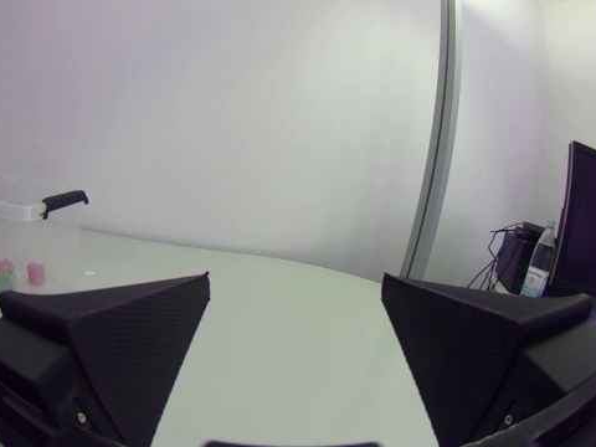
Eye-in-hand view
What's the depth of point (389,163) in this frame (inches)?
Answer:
35.3 in
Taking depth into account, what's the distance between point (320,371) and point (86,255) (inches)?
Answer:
22.0 in
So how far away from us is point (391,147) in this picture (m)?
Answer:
0.884 m
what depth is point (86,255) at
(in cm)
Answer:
51.7 cm
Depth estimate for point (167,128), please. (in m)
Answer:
0.684 m
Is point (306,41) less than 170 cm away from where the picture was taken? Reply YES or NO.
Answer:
YES
